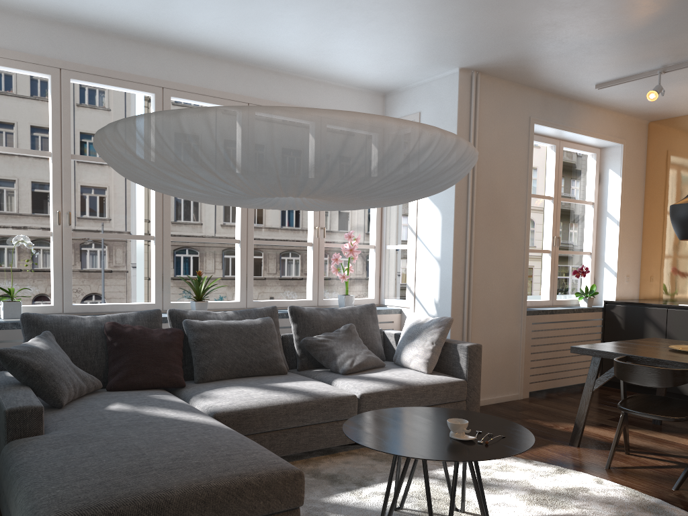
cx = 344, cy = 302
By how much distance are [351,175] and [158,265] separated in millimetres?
2909

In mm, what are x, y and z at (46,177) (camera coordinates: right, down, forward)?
(-26560, -11225, 53080)

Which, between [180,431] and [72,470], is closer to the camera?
[72,470]

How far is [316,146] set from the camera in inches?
68.3

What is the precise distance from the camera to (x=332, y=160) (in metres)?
1.80

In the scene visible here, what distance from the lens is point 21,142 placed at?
52412mm

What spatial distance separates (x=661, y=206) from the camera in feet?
20.6

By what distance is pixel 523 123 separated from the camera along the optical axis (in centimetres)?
523

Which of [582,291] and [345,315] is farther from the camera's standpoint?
[582,291]

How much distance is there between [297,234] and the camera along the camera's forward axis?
53827 mm

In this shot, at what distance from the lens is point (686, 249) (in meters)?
6.07

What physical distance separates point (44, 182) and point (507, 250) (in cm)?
5645

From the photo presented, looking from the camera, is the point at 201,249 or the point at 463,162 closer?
the point at 463,162

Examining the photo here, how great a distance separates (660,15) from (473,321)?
8.28 ft

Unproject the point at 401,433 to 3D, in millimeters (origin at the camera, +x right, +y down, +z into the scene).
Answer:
(252, 573, 2610)

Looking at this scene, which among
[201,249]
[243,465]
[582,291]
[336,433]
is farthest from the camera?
[201,249]

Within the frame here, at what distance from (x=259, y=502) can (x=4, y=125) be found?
6001 centimetres

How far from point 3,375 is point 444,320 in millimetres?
2842

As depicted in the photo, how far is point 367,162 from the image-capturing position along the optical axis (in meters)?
1.84

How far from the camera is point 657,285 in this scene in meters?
6.32

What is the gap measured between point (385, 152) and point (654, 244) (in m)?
5.55

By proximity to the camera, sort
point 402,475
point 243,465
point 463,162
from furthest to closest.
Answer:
point 402,475 > point 243,465 > point 463,162

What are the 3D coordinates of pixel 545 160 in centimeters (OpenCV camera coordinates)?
(1679, -1179, 4941)
